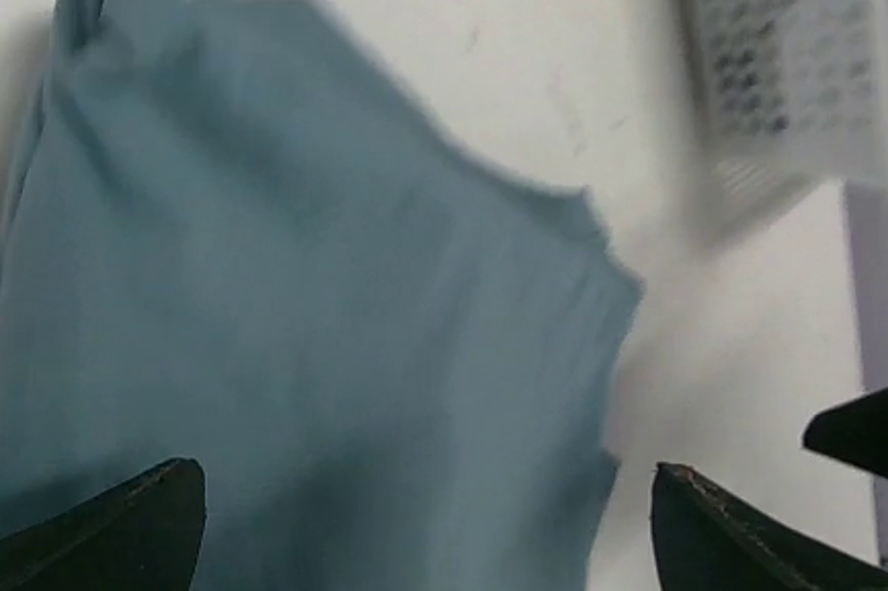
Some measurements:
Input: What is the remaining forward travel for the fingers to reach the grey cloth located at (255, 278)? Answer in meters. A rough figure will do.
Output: Around 0.07 m
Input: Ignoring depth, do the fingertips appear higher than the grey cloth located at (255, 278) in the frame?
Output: No
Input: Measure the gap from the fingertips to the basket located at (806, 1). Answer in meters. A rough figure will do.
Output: Around 0.30 m
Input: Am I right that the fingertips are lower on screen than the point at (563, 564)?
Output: No
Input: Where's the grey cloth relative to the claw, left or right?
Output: Left
